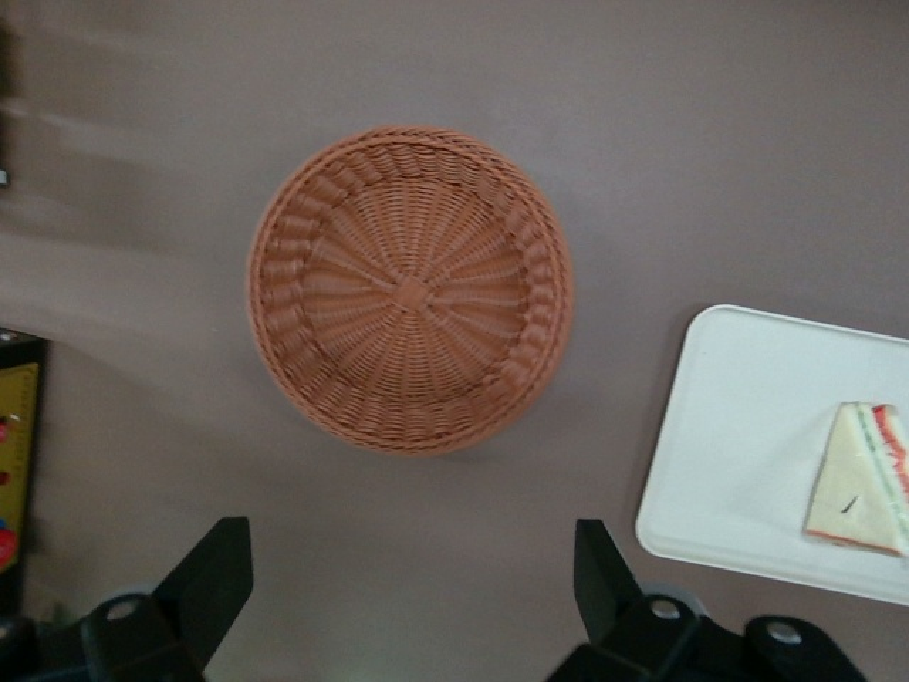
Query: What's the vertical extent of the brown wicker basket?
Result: roughly 6.0 centimeters
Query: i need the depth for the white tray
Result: roughly 54.2 centimeters
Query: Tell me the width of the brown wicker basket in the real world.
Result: roughly 28.8 centimeters
